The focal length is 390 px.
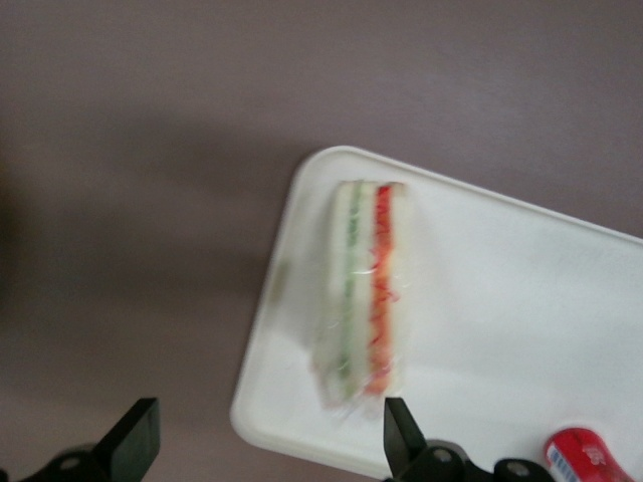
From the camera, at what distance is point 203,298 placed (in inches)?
12.13

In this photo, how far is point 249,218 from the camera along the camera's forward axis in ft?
0.954

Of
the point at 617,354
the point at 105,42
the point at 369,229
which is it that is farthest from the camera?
the point at 617,354

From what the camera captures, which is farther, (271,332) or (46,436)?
(46,436)

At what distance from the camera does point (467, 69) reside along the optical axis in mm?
260

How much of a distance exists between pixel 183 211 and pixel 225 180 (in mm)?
41

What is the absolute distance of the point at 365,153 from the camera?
274mm

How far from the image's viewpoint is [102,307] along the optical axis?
12.31 inches

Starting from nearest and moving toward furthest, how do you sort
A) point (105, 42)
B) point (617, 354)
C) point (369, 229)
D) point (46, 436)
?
point (369, 229), point (105, 42), point (617, 354), point (46, 436)

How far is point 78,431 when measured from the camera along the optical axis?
1.122 feet

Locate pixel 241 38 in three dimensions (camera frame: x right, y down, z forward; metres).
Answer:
(-0.055, -0.139, 0.260)

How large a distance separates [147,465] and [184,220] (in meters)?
0.197

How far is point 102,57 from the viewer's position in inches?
10.44

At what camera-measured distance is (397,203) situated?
9.40 inches

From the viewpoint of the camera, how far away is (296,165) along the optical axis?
279 mm

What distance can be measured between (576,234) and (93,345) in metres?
0.389

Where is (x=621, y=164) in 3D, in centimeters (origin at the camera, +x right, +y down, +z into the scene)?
(20.9, -5.8, 27.3)

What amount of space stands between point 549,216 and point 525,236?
0.070 feet

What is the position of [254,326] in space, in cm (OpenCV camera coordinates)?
(-5.6, 6.5, 31.2)

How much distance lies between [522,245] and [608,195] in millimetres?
68

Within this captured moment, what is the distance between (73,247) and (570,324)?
39.1 cm

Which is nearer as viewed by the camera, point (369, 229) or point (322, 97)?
point (369, 229)

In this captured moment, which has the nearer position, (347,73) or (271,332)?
(347,73)
